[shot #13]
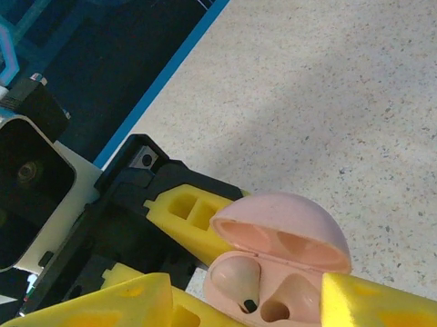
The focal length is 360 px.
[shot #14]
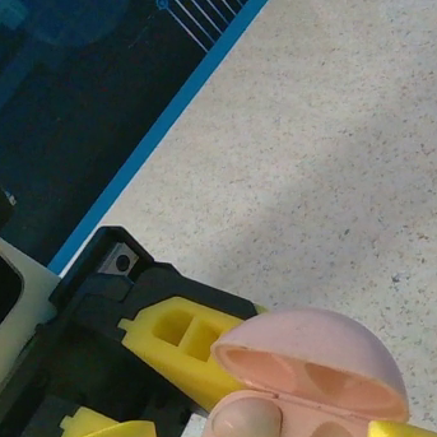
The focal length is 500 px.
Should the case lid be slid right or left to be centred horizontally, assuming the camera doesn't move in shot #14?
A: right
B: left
B
